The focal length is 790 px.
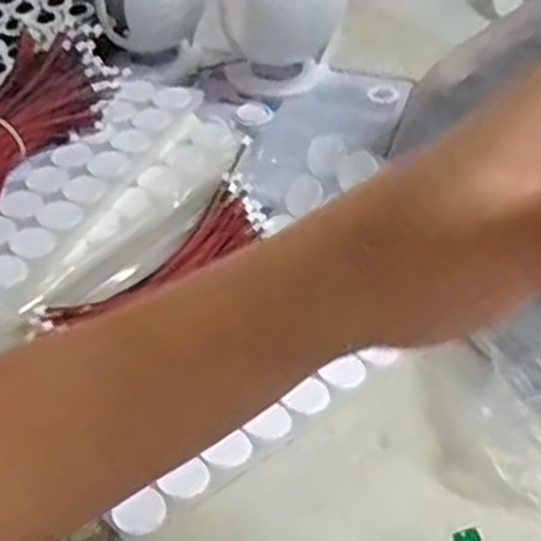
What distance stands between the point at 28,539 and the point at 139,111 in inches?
15.71

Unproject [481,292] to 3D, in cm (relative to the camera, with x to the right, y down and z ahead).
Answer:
(4.5, 0.6, 17.5)

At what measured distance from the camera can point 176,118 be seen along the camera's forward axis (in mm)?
620

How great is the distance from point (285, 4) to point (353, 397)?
1.130 ft

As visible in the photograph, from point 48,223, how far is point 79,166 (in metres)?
0.06

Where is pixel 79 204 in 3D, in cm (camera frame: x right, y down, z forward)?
(-12.7, -4.0, 53.5)

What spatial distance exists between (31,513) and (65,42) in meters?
0.42

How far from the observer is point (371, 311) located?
215 millimetres

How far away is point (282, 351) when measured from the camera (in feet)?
0.79

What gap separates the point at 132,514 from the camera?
15.96 inches

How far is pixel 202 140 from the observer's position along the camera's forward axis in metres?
0.62

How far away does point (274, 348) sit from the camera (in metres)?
0.24

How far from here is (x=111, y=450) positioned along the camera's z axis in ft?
0.84

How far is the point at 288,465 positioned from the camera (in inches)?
17.15

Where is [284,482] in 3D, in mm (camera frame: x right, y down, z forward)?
(8, 119, 426)

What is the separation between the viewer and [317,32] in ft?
2.39

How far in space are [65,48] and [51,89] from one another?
0.04m
